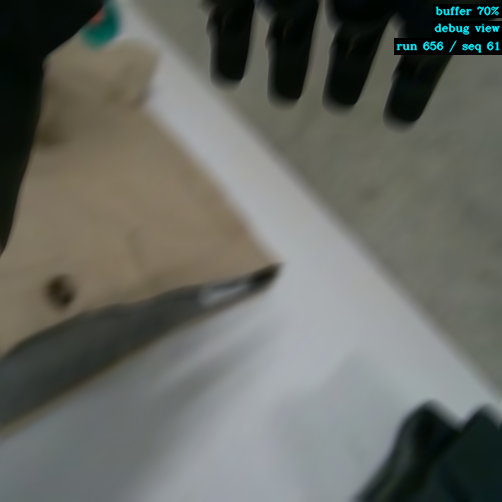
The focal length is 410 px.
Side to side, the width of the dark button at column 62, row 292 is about 1.6 centimetres.
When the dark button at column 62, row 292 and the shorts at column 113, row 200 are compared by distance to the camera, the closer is the dark button.
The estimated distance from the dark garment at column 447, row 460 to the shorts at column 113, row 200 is 31.4 centimetres.
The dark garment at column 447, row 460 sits 29.2 centimetres from the camera.
